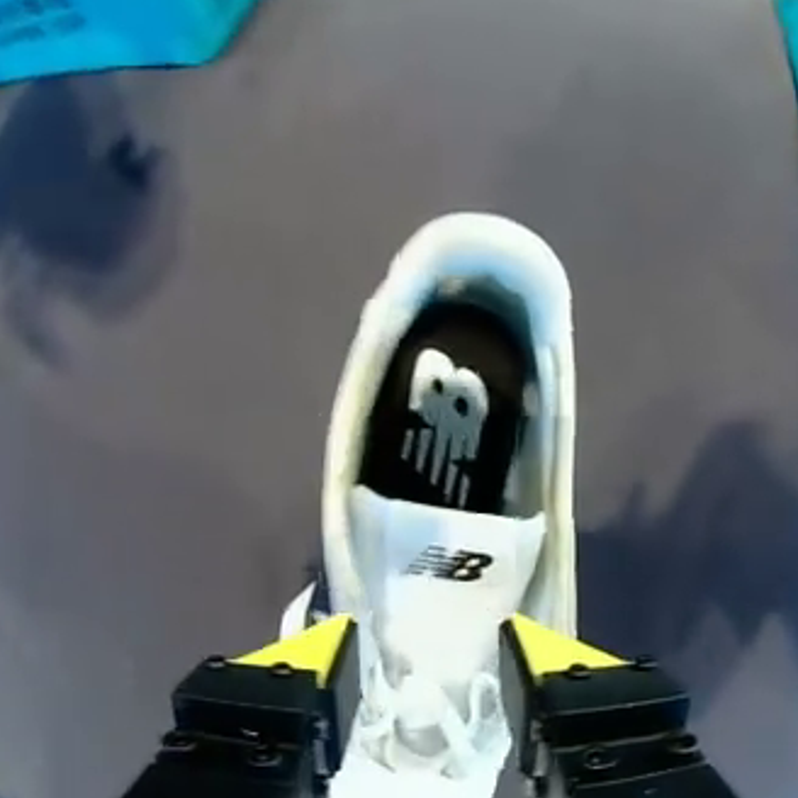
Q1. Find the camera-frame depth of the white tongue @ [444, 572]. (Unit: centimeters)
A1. Roughly 13.5 cm from the viewpoint.

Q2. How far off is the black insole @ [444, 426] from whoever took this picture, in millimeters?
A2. About 198 mm from the camera.

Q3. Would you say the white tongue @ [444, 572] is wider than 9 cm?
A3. No.

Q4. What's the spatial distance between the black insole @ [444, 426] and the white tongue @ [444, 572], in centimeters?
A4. Looks like 7.4 cm.

